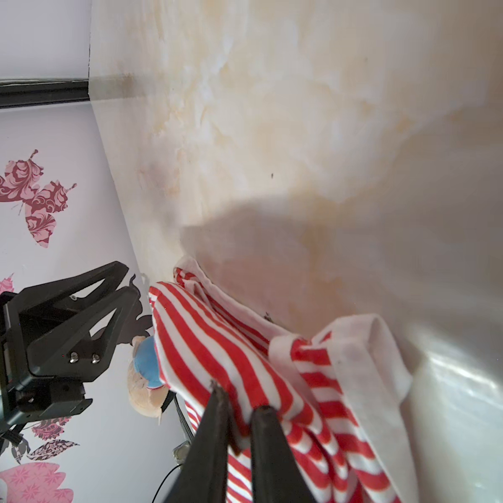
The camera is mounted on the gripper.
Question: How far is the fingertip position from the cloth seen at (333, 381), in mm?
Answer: approx. 32 mm

